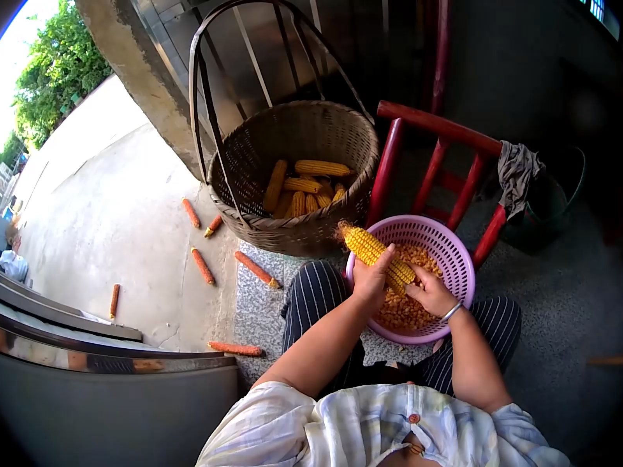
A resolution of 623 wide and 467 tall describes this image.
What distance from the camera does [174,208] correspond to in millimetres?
1143

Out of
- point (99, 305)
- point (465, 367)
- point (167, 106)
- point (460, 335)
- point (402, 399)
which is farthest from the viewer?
point (99, 305)

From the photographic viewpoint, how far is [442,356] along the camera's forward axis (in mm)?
376

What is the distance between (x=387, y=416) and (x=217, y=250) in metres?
0.934

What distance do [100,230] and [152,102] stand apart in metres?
1.153

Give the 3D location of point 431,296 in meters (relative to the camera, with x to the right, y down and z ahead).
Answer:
(0.202, 0.109, 0.361)

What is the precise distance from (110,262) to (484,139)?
5.822 ft

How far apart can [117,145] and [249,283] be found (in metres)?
2.205

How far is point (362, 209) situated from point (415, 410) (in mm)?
460

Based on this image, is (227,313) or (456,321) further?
(227,313)

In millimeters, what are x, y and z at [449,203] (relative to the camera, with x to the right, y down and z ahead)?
(321, -68, 489)

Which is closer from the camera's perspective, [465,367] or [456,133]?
[465,367]

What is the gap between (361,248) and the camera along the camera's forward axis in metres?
0.432

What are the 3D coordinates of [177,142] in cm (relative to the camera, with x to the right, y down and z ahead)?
(-61.1, -41.1, 91.4)

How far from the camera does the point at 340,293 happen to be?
0.403 meters

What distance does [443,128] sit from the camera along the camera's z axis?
1.267 ft

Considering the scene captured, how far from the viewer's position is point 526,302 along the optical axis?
68.5 cm

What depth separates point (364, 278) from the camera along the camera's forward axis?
39.4 centimetres

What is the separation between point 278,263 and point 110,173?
5.854 feet

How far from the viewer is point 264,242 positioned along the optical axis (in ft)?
1.914

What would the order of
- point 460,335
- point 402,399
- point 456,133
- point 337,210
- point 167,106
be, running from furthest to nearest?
point 167,106 → point 337,210 → point 456,133 → point 460,335 → point 402,399

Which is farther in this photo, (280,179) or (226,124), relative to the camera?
(280,179)

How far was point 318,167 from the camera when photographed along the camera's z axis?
89.5 centimetres
